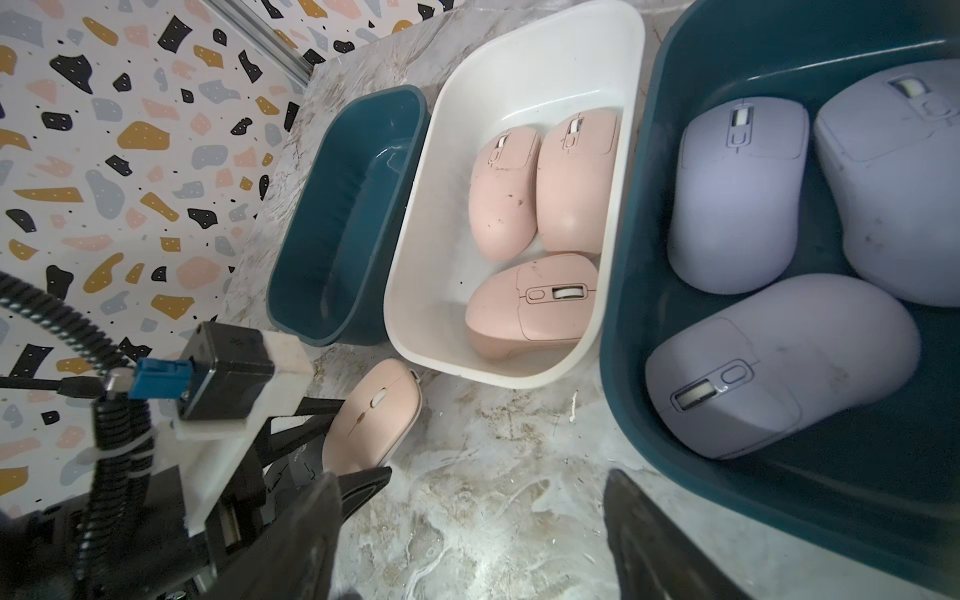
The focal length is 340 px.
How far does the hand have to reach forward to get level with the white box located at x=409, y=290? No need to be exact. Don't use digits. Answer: Eighteen centimetres
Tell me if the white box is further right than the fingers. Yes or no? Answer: No
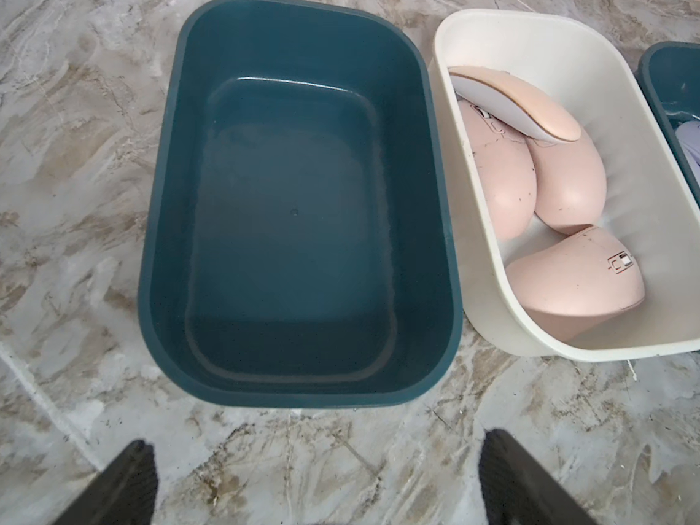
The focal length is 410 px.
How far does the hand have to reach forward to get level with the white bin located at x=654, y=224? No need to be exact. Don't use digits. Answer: Twenty centimetres
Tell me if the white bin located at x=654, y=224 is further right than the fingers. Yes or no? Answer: Yes
